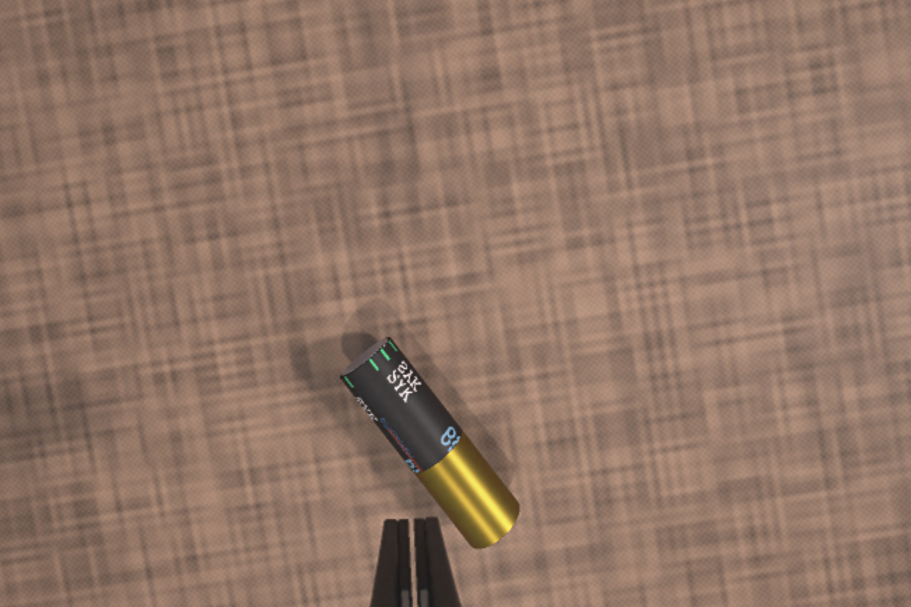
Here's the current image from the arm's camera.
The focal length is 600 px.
(1) Determine the vertical component, in the gripper camera image, of the surface at (518, 568)'s offset from the gripper's pointing line. Answer in meters. No need to be exact.
Solution: down 0.06
(2) Where is the surface at (293, 290) vertically relative to where my hand is pointing, in the wrist camera image, in meters? No need to be exact.
Solution: up 0.04
(3) Compute the lateral displacement of the surface at (801, 420) from the center of the fingertips. Answer in meters. No need to be exact.
Solution: right 0.13
(4) How distant is the battery from the gripper fingertips, in meters? No need to be exact. Number only.
Solution: 0.07
(5) Left or right: where is the surface at (518, 568) relative to the jaws?
Solution: right
